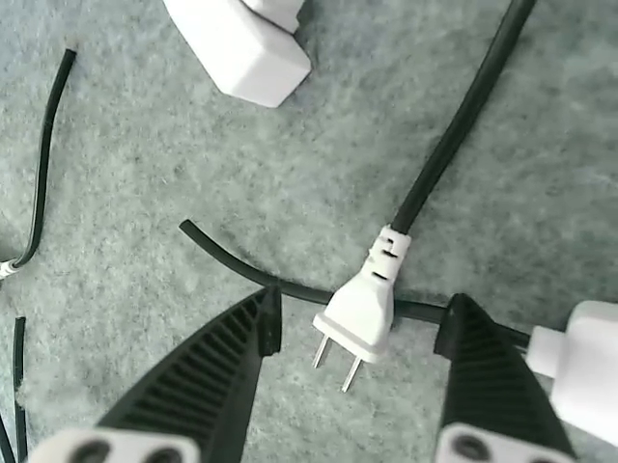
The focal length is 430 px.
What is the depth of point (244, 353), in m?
0.103
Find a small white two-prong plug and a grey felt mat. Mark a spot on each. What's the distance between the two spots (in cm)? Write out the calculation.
Small white two-prong plug: pixel (359, 311), depth ≈ 13.1 cm
Grey felt mat: pixel (146, 174), depth ≈ 19.1 cm
Difference across the image ≈ 10.1 cm
Depth difference = 19.1 − 13.1 = 6.0 cm
Straight-line distance = √(difference across the image² + depth difference²) = √(10.1² + 6.0²) = 11.7 cm
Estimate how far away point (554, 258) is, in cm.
11.6
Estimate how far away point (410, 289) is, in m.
0.137
